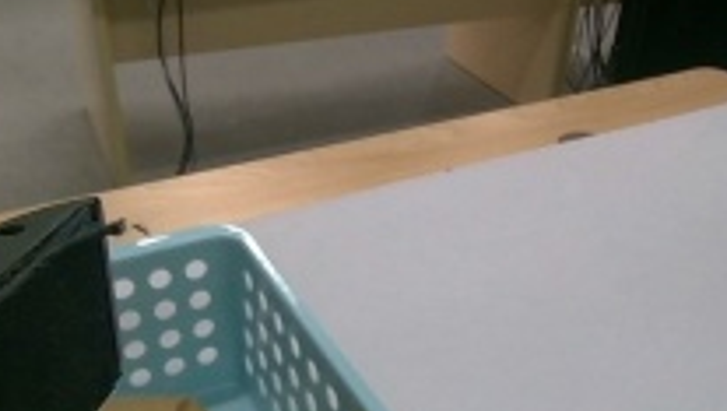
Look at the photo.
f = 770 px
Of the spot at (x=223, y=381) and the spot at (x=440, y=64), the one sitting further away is the spot at (x=440, y=64).
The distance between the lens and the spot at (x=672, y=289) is 433 millimeters.
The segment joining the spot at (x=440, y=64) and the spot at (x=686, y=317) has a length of 2065 millimeters.
